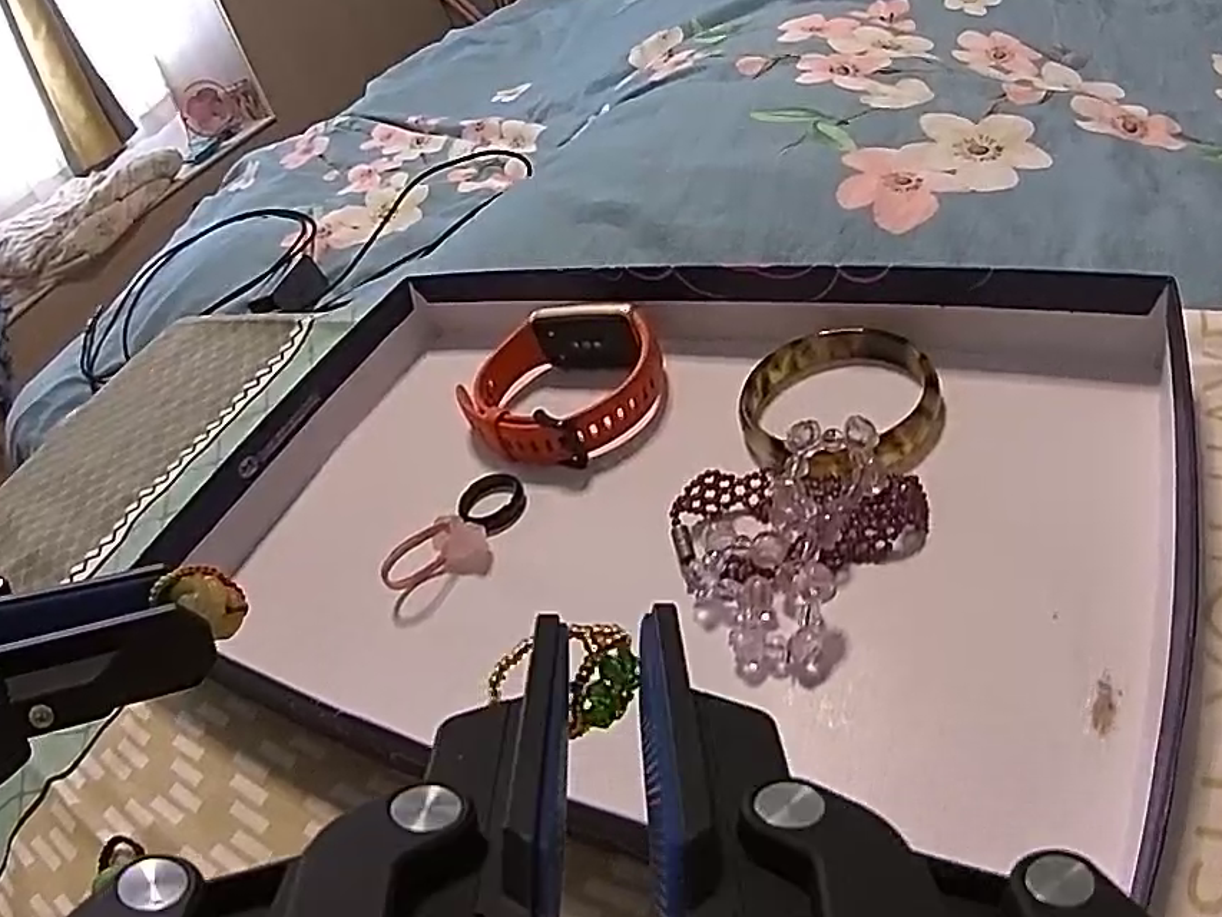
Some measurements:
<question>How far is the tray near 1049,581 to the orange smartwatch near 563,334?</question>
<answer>0.188 m</answer>
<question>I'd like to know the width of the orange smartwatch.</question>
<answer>0.068 m</answer>
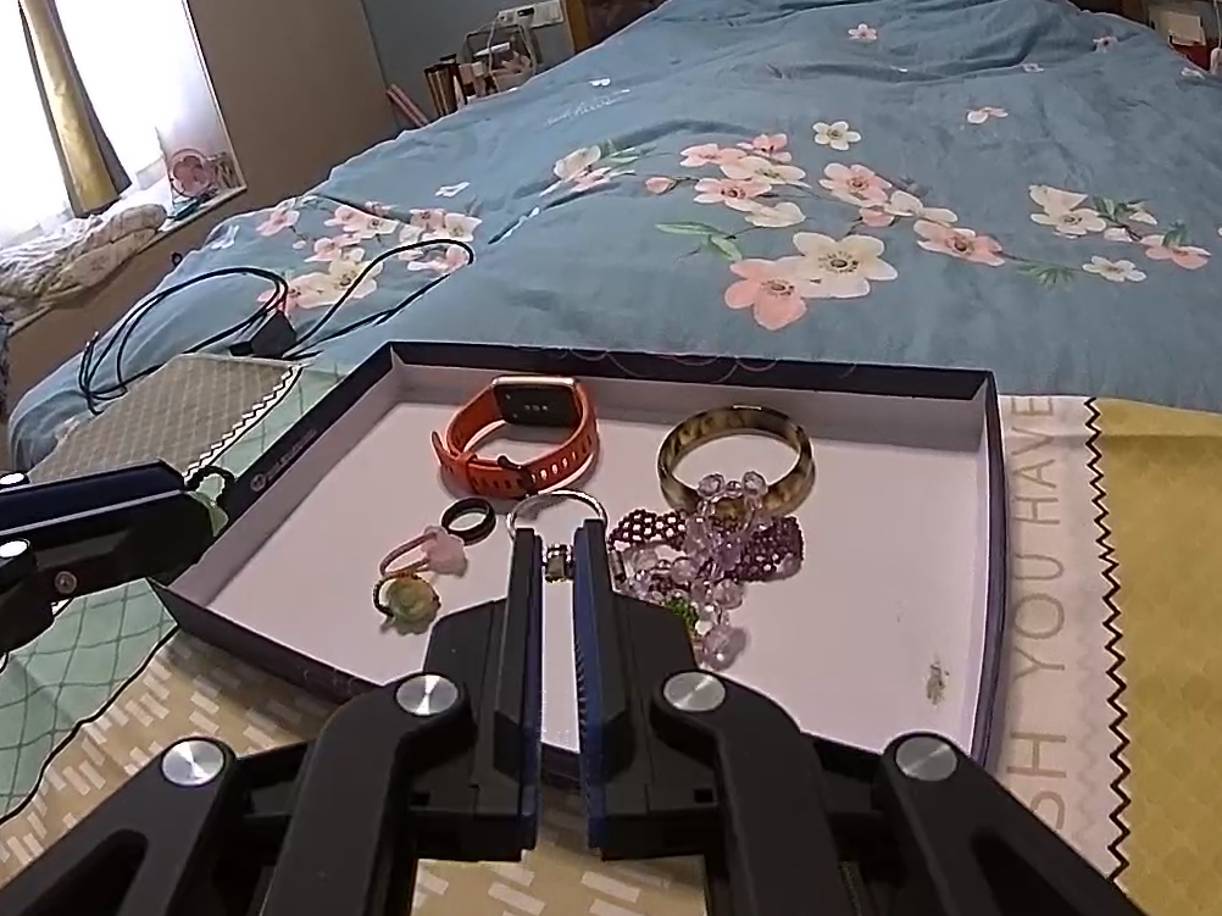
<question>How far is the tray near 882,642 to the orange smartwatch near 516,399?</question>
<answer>0.196 m</answer>
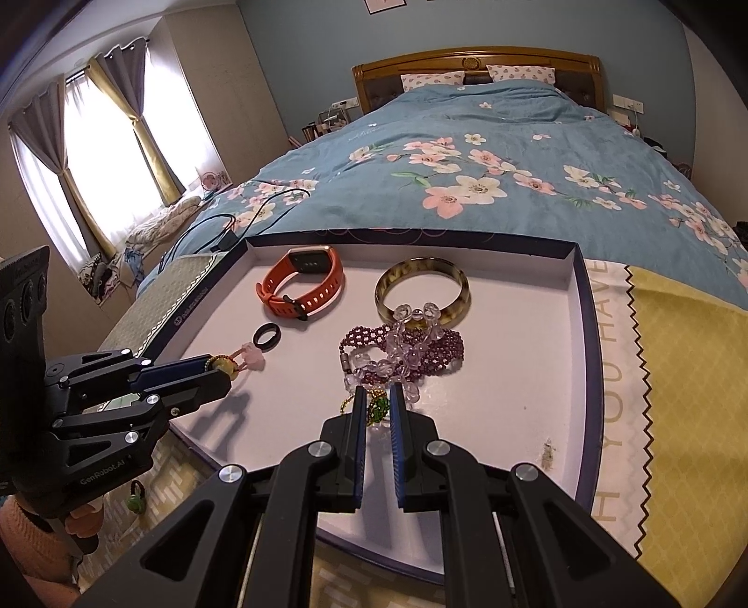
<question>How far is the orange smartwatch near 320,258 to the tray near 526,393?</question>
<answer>0.174 m</answer>
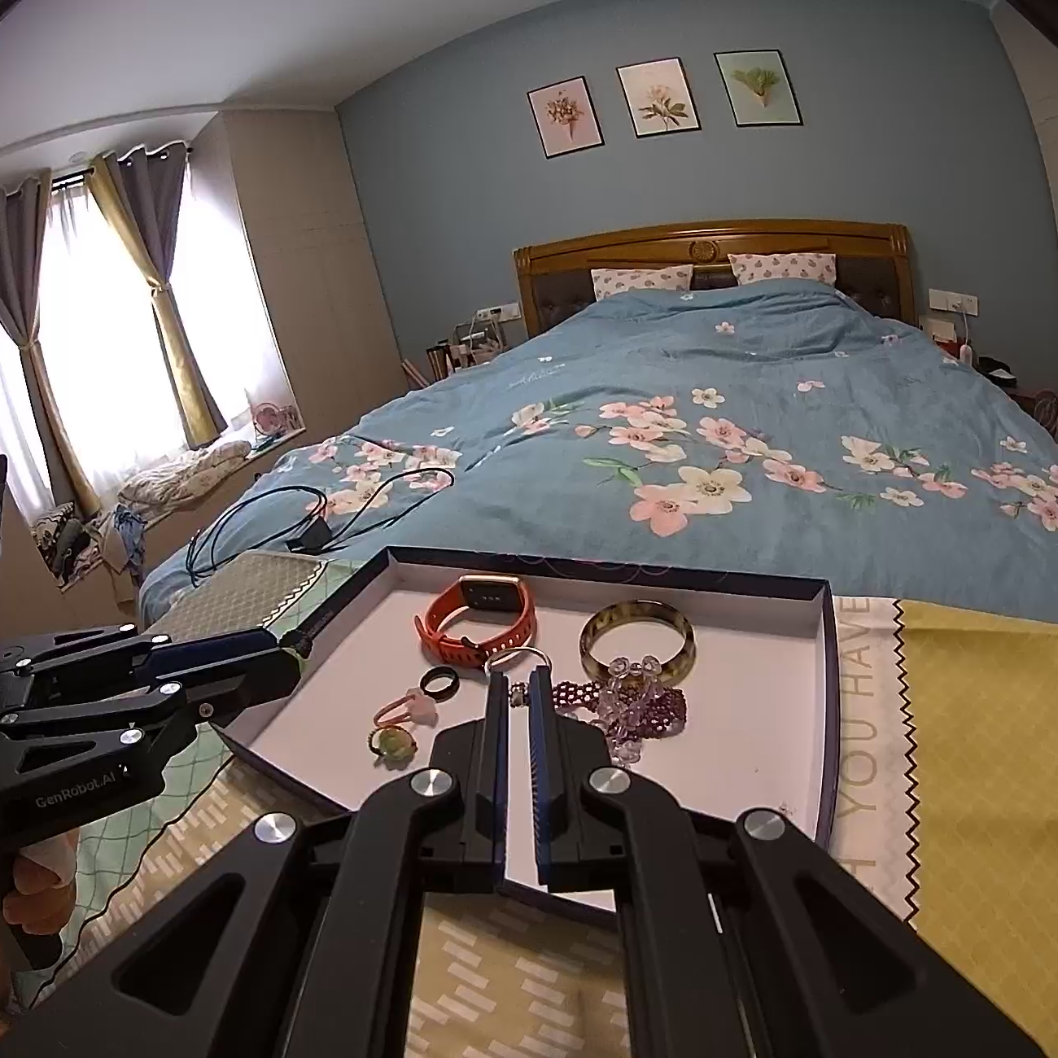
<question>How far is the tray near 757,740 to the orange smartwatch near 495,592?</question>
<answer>0.175 m</answer>
